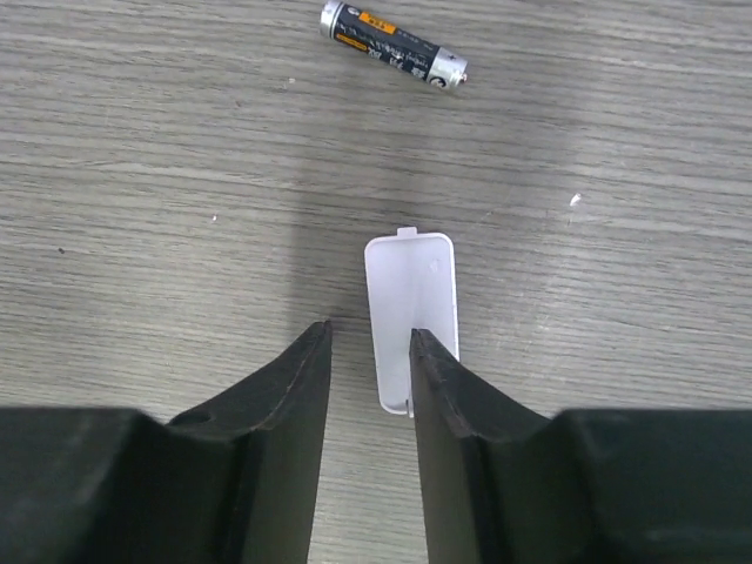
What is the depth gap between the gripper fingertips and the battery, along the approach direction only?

47 mm.

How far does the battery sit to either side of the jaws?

7 mm to the right.

